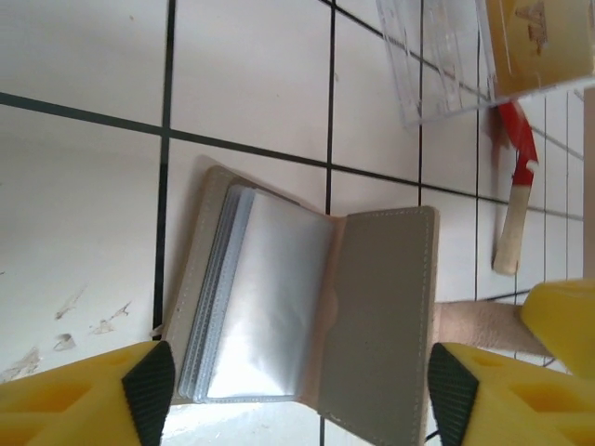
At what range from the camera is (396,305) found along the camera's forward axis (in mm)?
170

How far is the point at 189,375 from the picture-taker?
161 millimetres

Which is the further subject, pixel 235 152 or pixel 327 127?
pixel 327 127

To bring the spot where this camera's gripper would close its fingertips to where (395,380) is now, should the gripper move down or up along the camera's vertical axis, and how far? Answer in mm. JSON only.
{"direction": "down", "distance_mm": 34}

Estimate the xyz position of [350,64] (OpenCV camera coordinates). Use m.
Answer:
(0.035, -0.103, 0.235)

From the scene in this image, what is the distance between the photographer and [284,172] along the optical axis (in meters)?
0.200

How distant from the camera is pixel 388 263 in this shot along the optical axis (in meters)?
0.179

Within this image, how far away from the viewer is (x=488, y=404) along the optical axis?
0.217 feet

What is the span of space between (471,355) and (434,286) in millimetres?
84

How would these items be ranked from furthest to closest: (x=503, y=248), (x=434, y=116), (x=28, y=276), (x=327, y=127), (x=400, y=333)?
(x=503, y=248) → (x=434, y=116) → (x=327, y=127) → (x=400, y=333) → (x=28, y=276)

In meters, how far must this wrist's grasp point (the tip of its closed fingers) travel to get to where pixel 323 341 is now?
0.109

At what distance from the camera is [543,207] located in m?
0.473

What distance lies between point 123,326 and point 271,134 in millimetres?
115

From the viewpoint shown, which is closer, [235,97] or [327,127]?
[235,97]

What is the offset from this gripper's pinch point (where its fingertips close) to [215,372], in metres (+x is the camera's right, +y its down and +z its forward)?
(-0.038, 0.033, 0.073)

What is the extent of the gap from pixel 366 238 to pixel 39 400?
155 millimetres

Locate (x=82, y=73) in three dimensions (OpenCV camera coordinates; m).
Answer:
(-0.081, -0.057, 0.137)

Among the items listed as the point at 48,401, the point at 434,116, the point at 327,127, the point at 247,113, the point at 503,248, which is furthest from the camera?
the point at 503,248

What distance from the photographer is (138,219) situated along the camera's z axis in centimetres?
15.1

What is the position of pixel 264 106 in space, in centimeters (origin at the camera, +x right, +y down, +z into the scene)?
(-1.6, -6.2, 19.1)

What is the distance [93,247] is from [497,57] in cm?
29.5

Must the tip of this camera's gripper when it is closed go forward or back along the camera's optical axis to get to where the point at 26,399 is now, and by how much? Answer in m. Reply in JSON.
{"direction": "back", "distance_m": 0.029}

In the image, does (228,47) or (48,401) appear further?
(228,47)

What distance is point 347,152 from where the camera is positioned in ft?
0.760

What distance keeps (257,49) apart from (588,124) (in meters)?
0.692

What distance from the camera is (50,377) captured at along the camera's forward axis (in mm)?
71

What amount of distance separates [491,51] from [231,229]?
240mm
